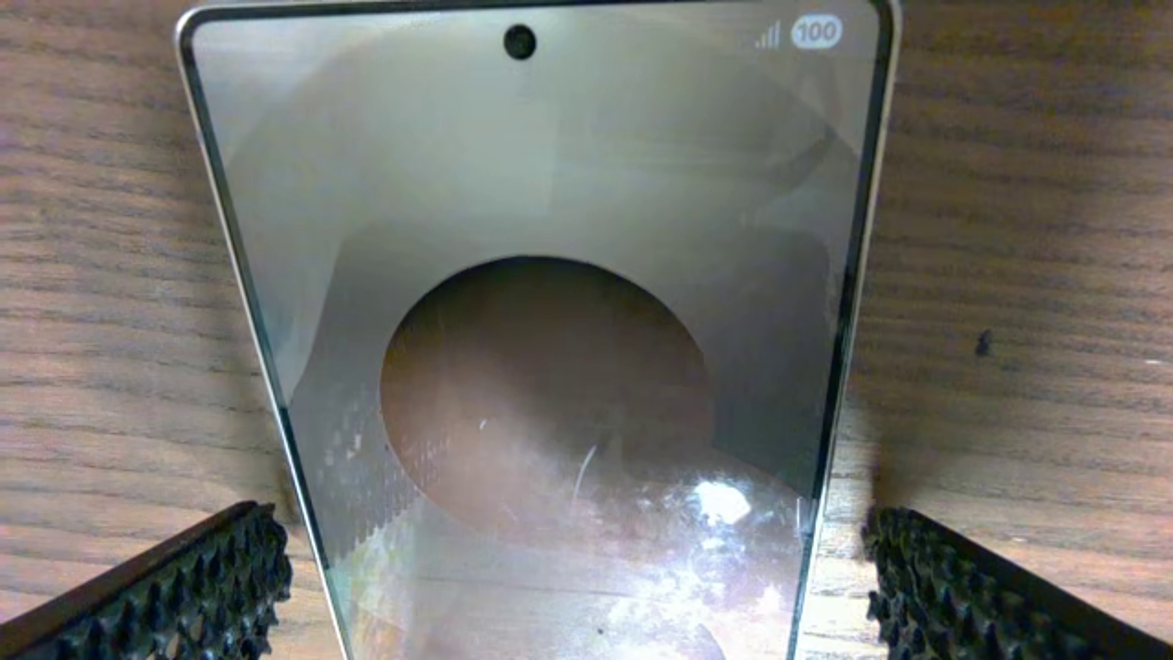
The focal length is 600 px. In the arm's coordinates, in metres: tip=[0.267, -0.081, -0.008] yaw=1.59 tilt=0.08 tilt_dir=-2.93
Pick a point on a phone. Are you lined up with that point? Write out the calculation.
Phone: pixel (550, 367)
Spot straight below the gripper: (585, 541)
Offset right in the picture ≈ -0.004 m
Offset up in the picture ≈ 0.031 m
Picture right, in the arm's axes = (cos(yaw), sin(yaw)) = (cos(1.59), sin(1.59)) = (-0.019, 1.000)
Picture up, in the arm's axes = (-sin(yaw), cos(yaw)) = (-1.000, -0.019)
Move = offset right × picture right + offset up × picture up = -0.004 × (-0.019, 1.000) + 0.031 × (-1.000, -0.019) = (-0.031, -0.005) m
Target = tip + move = (0.267, -0.081) + (-0.031, -0.005) = (0.236, -0.086) m
Length of the move = √((-0.031)² + (-0.005)²) = 0.031 m
Lined up (within 0.02 m)? 0.031 ≥ 0.02, so no
